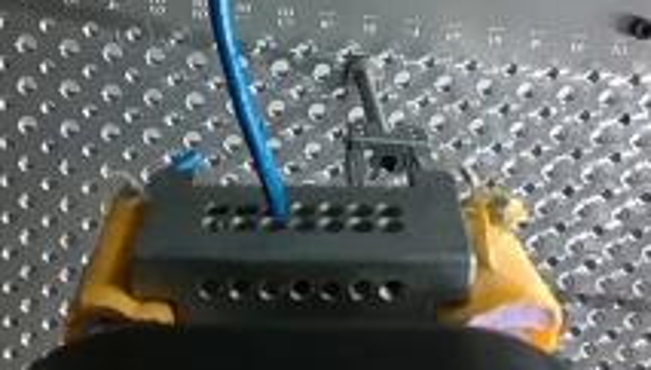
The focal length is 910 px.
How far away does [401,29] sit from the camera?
1.423ft

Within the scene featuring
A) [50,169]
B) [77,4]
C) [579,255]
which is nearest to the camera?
[77,4]

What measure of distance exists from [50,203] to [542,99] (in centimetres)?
25.1

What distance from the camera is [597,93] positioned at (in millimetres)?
450

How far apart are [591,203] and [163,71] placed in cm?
22.6

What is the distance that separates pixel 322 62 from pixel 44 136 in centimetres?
14.2

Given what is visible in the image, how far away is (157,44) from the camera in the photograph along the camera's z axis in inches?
17.00

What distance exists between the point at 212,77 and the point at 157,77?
26 mm

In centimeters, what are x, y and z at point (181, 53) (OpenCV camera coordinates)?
(-6.9, -6.3, 43.4)

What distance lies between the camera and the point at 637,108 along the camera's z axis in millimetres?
454

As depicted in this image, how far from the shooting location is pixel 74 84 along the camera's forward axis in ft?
1.448

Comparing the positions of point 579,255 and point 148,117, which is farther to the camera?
point 579,255

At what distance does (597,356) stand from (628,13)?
18.9 cm

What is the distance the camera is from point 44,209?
462 mm

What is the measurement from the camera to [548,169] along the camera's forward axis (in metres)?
0.467

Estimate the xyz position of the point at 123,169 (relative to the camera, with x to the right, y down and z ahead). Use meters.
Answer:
(-0.101, -0.008, 0.455)

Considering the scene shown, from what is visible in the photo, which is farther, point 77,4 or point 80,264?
point 80,264

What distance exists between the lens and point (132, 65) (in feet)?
1.428

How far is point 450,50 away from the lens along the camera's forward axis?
43.9 cm

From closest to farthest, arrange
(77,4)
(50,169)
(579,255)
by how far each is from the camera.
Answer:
(77,4) < (50,169) < (579,255)

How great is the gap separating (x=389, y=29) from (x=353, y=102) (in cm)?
4.0

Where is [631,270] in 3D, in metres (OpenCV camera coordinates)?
(0.161, 0.045, 0.490)

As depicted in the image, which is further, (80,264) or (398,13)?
(80,264)
